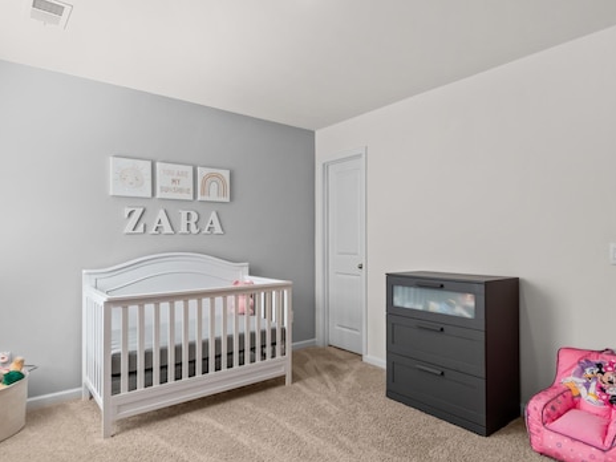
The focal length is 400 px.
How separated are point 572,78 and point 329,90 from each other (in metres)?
1.60

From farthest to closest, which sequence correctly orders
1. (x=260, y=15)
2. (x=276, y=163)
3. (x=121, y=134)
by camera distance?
1. (x=276, y=163)
2. (x=121, y=134)
3. (x=260, y=15)

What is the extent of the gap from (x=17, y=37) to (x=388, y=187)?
272 cm

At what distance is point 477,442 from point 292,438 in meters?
1.02

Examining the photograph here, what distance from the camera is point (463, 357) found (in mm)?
2369

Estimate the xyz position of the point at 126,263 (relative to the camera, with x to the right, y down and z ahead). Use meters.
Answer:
(-1.35, 0.24, 2.96)

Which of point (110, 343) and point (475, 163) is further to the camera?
point (475, 163)

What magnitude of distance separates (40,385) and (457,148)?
11.0 feet

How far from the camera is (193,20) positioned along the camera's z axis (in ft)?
7.07

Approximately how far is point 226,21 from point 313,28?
0.48 m

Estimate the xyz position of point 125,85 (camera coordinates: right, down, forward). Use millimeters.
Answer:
(-1369, -1088, 3021)

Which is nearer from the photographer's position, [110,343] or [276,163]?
[110,343]

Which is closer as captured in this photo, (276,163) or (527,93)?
(527,93)

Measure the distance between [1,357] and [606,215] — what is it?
3.68 metres

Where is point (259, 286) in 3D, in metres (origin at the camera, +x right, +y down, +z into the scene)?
(-0.35, 0.40, 2.87)

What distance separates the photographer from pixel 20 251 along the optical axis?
8.59 ft

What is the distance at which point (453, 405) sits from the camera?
7.85 ft

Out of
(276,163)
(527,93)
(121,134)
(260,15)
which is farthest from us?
(276,163)

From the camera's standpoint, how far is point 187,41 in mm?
2379

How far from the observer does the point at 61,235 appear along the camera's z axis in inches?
109

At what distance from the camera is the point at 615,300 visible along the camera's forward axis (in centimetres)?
219

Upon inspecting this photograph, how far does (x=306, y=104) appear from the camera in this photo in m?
3.45

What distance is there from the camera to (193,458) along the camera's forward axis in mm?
2016
